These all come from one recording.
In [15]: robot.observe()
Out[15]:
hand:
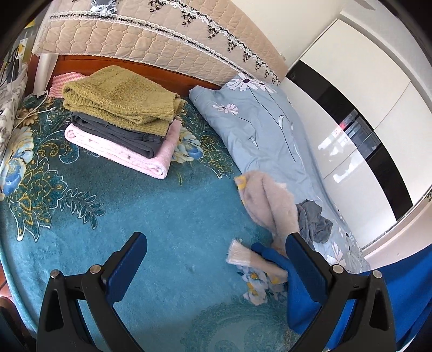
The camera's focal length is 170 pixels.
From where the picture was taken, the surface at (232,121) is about 70 cm away.
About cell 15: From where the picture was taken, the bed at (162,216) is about 34 cm away.
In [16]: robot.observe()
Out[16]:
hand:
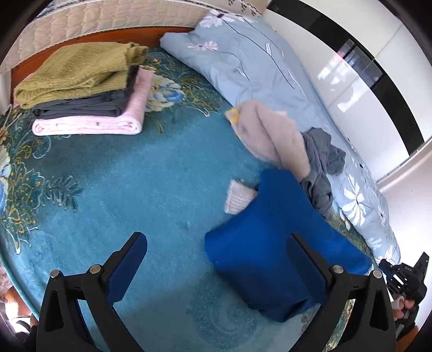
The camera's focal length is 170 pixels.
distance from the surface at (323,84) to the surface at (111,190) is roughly 171 cm
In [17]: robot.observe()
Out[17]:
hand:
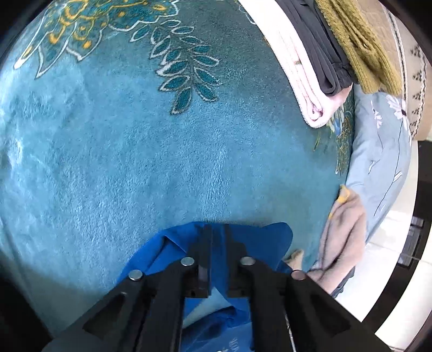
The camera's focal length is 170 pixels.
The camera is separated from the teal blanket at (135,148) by 11 cm.
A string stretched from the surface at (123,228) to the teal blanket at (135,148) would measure 6 cm.
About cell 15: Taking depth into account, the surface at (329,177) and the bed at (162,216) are 168 cm apart.
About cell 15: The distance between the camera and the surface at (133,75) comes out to 33 cm.
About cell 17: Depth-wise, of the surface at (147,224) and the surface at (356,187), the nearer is the surface at (147,224).
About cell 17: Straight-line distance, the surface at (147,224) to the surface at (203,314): 16 cm.
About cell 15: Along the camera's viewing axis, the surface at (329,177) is 140 cm out.
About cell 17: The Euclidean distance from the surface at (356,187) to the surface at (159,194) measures 56 cm.
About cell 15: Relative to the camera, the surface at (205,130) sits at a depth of 69 cm.
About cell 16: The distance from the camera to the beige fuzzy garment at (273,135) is 36 cm.
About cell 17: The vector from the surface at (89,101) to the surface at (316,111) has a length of 26 cm.
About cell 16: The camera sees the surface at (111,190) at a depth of 25 cm.
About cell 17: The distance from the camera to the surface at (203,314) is 18 cm.
